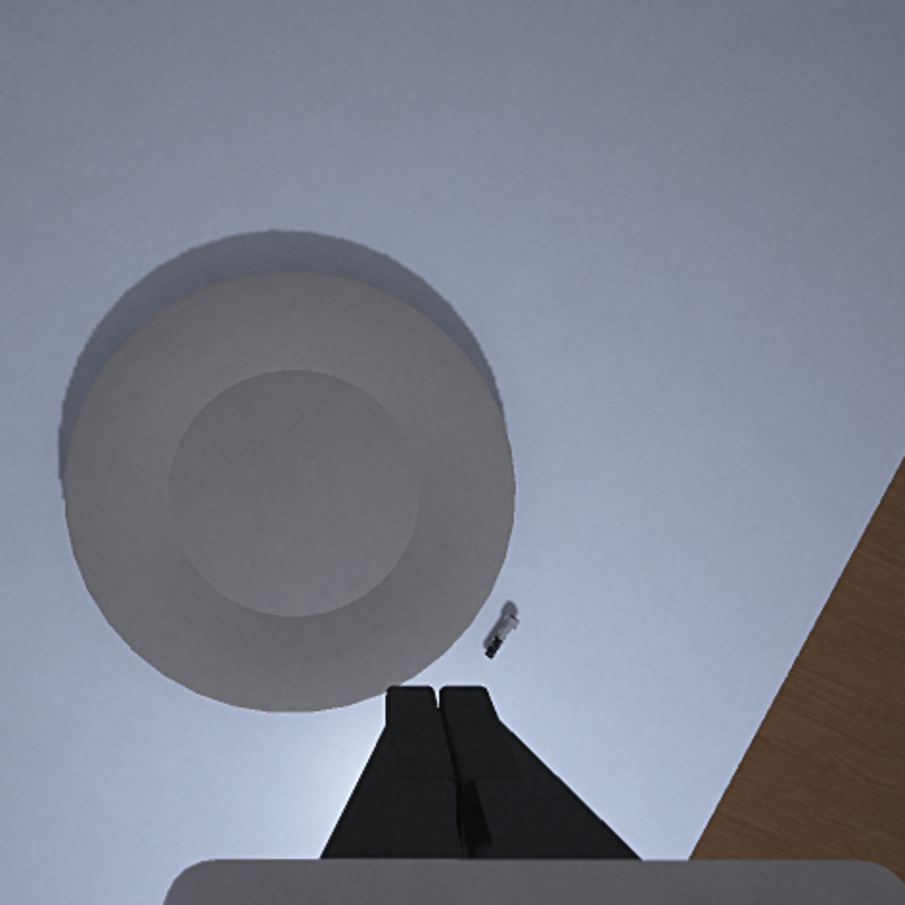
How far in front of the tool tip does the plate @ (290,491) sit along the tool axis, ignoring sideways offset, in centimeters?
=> ~27.0 cm
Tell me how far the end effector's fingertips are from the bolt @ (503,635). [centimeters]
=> ~29.7 cm
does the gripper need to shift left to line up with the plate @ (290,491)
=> yes
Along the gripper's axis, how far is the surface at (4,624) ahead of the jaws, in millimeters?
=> ~268 mm
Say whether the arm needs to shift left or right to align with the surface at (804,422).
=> right
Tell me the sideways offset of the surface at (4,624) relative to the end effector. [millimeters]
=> left: 228 mm
